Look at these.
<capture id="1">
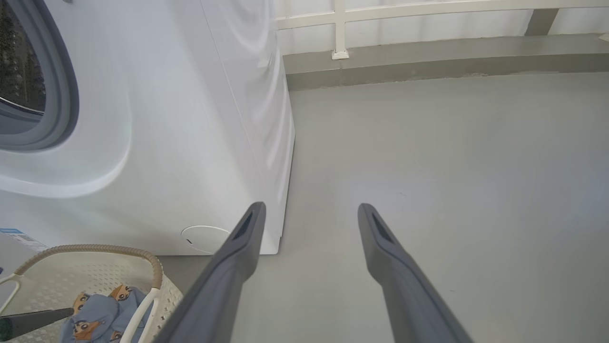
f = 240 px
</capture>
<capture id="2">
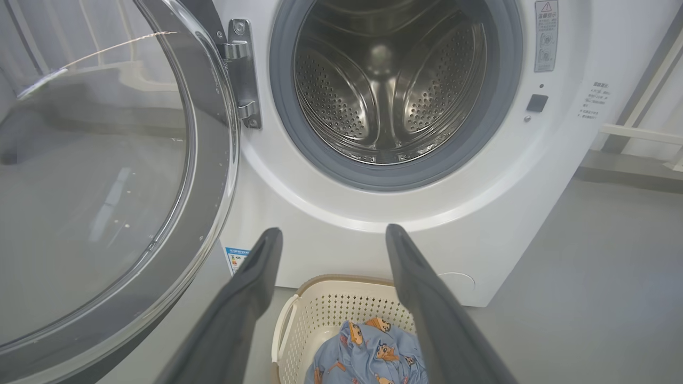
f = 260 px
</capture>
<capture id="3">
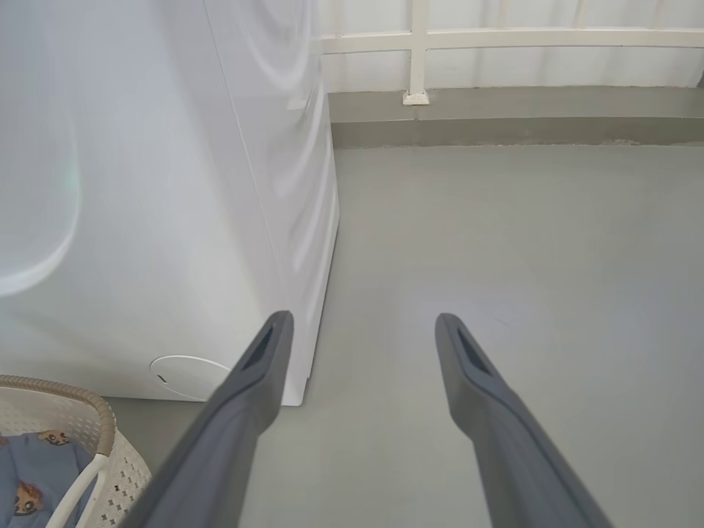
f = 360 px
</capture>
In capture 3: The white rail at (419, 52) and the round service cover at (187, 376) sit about 0.84 meters from each other.
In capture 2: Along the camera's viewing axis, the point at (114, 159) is 0.23 meters out.
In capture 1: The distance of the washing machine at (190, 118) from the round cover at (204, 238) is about 0.25 meters.
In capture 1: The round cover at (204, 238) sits 0.41 meters from the camera.
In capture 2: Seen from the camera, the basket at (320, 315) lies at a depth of 0.50 meters.
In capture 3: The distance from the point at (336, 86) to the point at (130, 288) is 0.87 meters.
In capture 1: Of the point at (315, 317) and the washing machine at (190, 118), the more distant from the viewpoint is the point at (315, 317).
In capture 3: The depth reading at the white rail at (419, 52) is 0.84 meters.
